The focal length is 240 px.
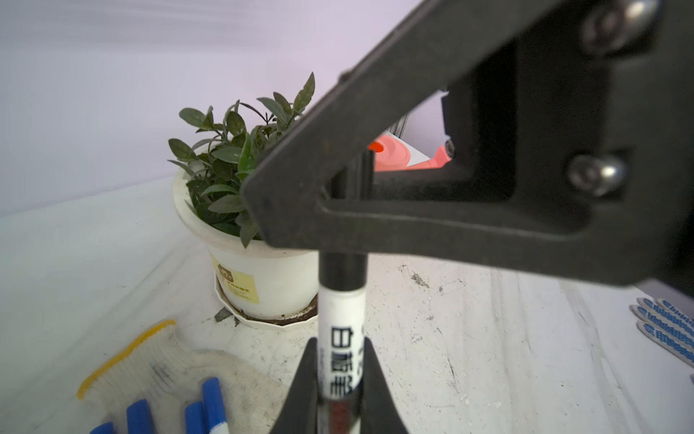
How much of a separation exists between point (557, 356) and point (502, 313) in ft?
0.234

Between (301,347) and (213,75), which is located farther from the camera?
(213,75)

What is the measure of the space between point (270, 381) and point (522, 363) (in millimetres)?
299

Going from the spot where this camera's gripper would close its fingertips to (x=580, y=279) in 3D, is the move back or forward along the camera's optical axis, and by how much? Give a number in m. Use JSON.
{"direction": "back", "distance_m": 0.046}

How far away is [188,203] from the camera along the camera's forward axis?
0.190 metres

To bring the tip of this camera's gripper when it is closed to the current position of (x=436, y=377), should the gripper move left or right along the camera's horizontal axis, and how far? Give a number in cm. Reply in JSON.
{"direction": "right", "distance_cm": 10.7}

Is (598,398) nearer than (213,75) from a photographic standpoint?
Yes

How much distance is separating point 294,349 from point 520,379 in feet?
0.870

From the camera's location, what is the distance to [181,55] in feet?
1.109

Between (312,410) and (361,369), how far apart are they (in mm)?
16

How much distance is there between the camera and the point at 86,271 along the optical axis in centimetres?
27.9

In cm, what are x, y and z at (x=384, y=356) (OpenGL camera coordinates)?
(4.9, -15.0, -27.5)

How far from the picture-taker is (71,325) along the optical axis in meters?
0.240

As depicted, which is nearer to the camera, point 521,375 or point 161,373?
point 161,373

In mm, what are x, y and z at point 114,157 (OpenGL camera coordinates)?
(-324, 76, -350)

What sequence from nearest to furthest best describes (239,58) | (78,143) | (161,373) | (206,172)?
(206,172) < (161,373) < (78,143) < (239,58)

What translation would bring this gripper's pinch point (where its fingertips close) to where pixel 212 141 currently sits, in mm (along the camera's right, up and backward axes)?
(-96, 102, -91)

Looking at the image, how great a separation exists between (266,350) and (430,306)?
214mm

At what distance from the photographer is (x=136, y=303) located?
0.872ft

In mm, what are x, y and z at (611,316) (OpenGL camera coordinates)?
(420, -149, -378)

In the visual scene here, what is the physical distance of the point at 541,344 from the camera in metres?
0.321

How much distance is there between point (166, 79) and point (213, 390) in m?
0.369

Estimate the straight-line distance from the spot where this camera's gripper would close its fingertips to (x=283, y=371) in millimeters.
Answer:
190

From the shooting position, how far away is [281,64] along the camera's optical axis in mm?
434

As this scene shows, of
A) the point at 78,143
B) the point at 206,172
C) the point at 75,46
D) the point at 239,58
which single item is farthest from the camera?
the point at 239,58

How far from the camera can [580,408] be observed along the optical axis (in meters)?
0.274

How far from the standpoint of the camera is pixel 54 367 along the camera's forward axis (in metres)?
0.216
